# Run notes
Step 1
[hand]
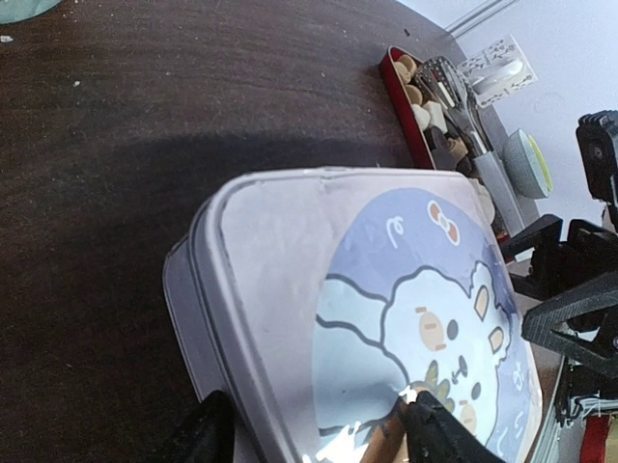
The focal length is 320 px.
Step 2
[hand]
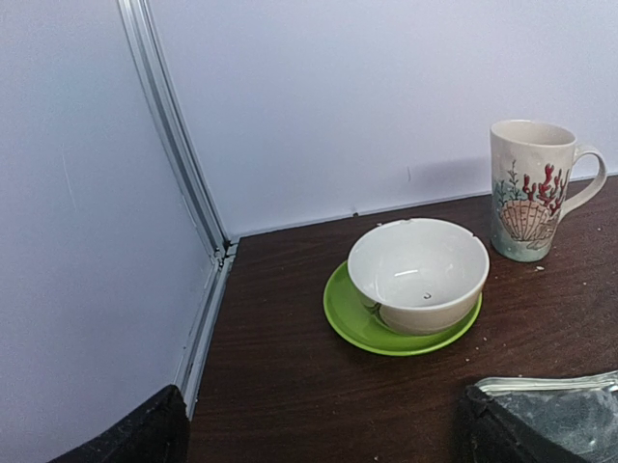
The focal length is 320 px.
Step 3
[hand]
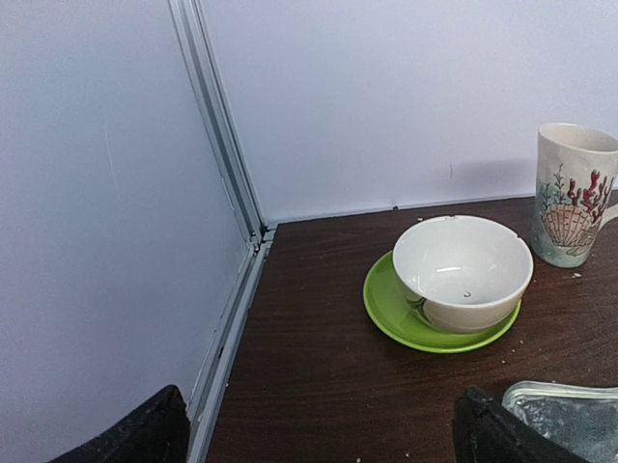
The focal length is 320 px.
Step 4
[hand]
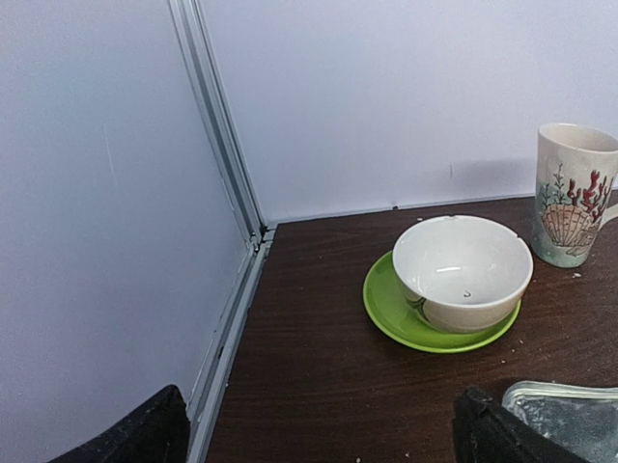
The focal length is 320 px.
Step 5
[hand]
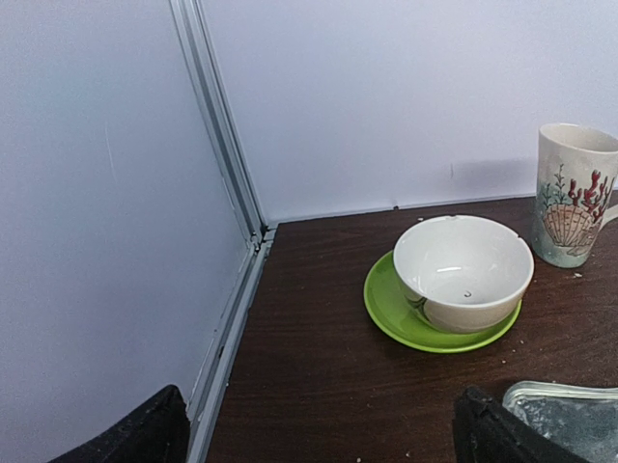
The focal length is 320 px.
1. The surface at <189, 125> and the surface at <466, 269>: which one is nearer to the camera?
surface at <466, 269>
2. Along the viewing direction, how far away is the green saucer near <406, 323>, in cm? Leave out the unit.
26.9
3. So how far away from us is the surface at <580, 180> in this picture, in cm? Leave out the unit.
22.6
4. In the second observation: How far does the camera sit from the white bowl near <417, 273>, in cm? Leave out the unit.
30.4
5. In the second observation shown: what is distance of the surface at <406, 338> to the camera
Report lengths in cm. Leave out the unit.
25.0
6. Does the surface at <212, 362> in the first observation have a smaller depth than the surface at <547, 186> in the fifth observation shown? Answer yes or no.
yes
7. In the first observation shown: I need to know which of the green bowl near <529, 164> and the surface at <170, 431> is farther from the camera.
green bowl near <529, 164>
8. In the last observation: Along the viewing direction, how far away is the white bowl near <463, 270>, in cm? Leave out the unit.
29.2
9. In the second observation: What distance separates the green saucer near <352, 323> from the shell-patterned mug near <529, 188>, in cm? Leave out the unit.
21.1
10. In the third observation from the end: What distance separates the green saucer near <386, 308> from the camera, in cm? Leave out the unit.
28.6
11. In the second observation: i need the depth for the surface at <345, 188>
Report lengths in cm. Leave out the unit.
47.8
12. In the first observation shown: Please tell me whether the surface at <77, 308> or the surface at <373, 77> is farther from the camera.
surface at <373, 77>
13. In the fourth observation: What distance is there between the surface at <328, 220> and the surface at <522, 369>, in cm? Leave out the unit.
32.4
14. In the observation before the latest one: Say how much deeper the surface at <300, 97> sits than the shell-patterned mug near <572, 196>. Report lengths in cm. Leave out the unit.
17.0
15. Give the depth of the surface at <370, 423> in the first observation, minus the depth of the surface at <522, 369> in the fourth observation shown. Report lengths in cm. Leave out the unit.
-12.9
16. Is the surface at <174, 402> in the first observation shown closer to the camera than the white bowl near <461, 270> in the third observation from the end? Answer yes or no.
yes
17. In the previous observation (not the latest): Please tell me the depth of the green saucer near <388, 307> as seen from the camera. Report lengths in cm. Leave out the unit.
28.8
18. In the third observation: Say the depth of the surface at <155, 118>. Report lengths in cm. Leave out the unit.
29.5
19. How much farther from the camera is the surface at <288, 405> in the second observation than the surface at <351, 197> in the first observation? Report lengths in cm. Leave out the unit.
13.0
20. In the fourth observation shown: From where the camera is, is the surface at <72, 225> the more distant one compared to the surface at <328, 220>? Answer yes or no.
no
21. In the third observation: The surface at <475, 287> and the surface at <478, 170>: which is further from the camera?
surface at <478, 170>
